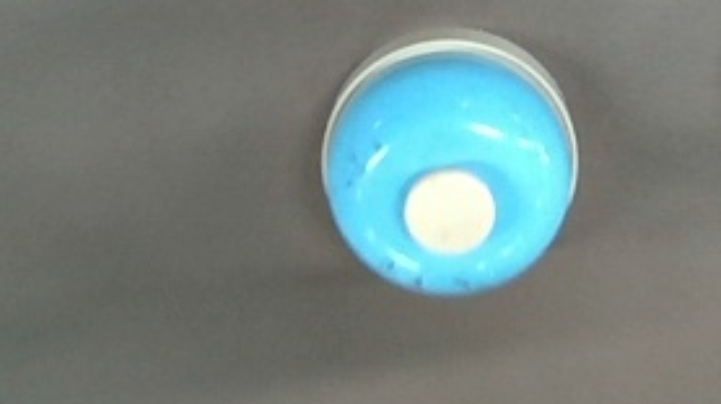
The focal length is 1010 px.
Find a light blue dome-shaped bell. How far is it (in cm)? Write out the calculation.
Pixel: (447, 135)
Edges: (322, 163), (577, 163)
Size in pixels = 577 - 322 = 255 px
Physical size: about 5.7 cm
Distance from the camera = focal length * physical size / size in pixels = 1010 * 5.7 / 255 = 22.6 cm
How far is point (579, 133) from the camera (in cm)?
25.8
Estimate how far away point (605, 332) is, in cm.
27.2
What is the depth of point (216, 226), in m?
0.266
